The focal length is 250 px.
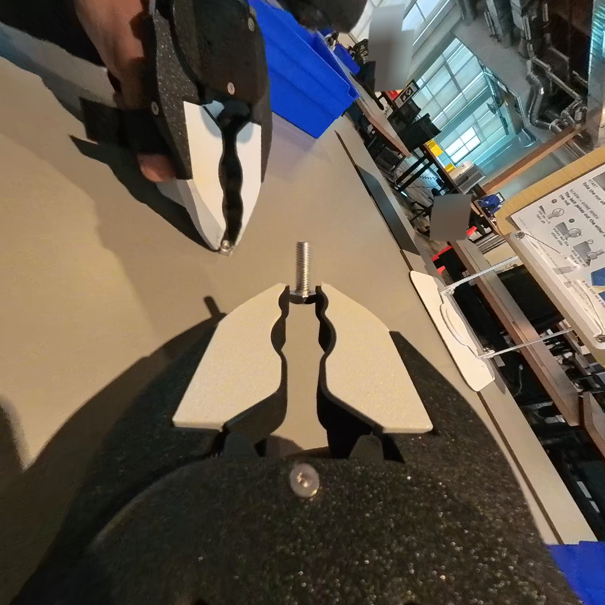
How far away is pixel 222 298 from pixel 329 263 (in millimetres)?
161

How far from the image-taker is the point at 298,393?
0.627 feet

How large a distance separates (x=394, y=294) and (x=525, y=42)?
7.743m

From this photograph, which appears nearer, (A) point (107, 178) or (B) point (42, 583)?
(B) point (42, 583)

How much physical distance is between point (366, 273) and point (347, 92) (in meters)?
0.329

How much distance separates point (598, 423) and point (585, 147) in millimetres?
6646

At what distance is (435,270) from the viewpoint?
599mm

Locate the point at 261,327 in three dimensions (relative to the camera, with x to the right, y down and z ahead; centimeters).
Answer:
(-1.5, 0.9, 9.3)

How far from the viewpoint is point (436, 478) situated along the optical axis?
0.052 m

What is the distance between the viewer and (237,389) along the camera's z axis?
0.230 feet

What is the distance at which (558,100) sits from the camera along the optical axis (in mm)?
4979

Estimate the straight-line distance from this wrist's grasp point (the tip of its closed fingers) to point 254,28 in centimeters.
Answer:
17.1

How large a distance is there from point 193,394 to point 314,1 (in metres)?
0.161

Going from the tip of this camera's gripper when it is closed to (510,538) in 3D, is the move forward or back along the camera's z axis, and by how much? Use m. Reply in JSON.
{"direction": "back", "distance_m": 0.098}

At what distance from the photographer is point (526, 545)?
0.044 m

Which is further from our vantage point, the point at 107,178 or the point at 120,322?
the point at 107,178

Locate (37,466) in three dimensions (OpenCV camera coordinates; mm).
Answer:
(-103, 64, 98)

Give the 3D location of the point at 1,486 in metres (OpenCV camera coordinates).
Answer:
(-0.108, 0.066, 0.091)

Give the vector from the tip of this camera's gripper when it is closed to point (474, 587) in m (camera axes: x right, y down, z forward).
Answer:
(0.026, 0.053, -0.106)

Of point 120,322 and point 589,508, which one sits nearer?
point 120,322

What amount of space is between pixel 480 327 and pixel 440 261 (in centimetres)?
56.3

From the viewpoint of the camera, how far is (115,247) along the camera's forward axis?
15.8 cm

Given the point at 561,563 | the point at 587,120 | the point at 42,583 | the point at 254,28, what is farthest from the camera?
the point at 587,120

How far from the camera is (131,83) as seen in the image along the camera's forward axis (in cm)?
14.7

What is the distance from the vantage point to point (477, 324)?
1.873m

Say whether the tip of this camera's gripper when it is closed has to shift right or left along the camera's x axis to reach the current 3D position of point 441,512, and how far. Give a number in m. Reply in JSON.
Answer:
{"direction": "right", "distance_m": 0.025}

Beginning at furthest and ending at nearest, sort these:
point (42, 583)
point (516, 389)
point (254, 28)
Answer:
point (516, 389), point (254, 28), point (42, 583)
